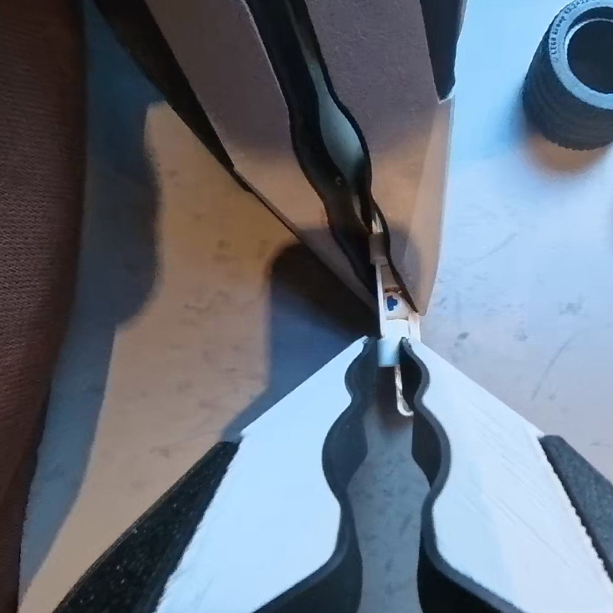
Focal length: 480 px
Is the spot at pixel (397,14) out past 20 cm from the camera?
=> nope
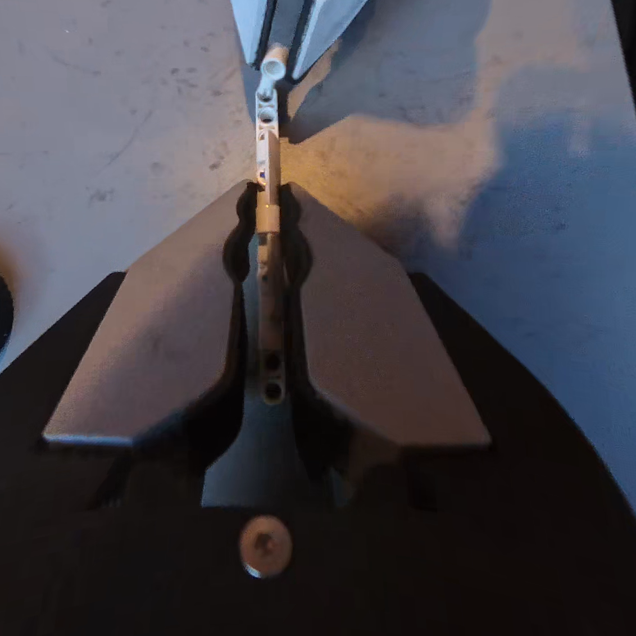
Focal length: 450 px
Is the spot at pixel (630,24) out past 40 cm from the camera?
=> nope
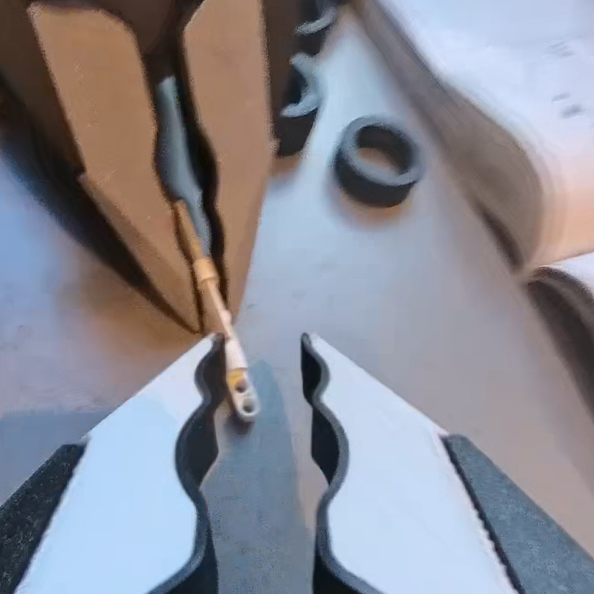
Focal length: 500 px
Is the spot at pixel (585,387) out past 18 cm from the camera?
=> yep
